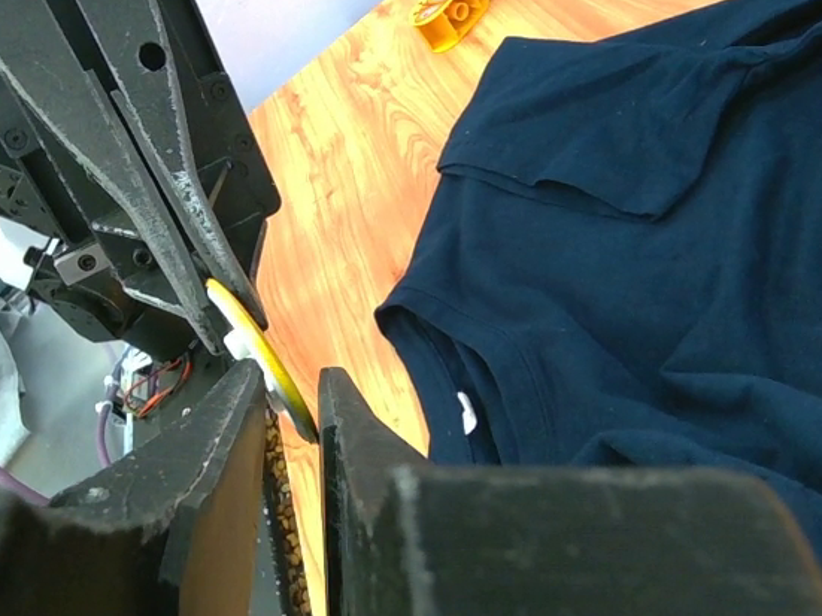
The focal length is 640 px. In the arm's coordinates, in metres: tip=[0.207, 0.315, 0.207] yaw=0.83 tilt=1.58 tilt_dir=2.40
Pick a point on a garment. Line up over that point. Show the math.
Garment: pixel (673, 296)
Where the gripper would land: (569, 573)
Gap right in the picture ~ 0.078 m
Gap up in the picture ~ 0.106 m
Picture right, in the arm's axes = (cos(yaw), sin(yaw)) = (cos(0.83), sin(0.83)) = (0.675, 0.738)
Picture up, in the arm's axes = (-sin(yaw), cos(yaw)) = (-0.738, 0.675)
Move = gap right * picture right + gap up * picture up = 0.078 * (0.675, 0.738) + 0.106 * (-0.738, 0.675) = (-0.026, 0.129) m
New position = tip + move = (0.207, 0.315) + (-0.026, 0.129) = (0.181, 0.444) m
Length of the move = sqrt((-0.026)**2 + 0.129**2) = 0.132 m
Already lined up (within 0.02 m)? 0.132 >= 0.02, so no
